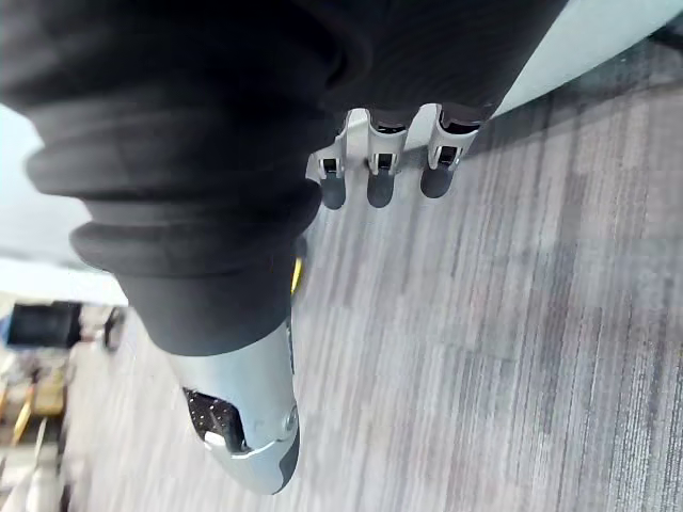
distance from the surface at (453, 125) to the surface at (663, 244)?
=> 0.51 m
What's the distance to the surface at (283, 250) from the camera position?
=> 0.06 m
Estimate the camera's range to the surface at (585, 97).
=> 0.54 m
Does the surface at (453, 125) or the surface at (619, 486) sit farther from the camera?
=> The surface at (619, 486)
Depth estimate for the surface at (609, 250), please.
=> 0.48 m
